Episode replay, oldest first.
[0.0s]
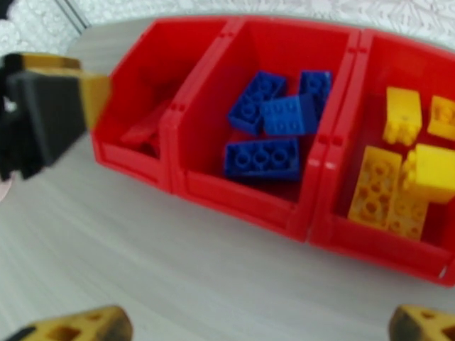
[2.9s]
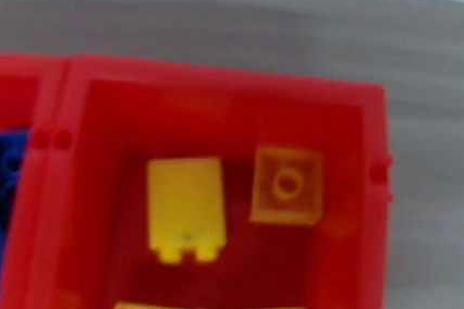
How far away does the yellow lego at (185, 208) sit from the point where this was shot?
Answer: Around 0.189m
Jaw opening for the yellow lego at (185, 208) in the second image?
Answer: Around 0.033m
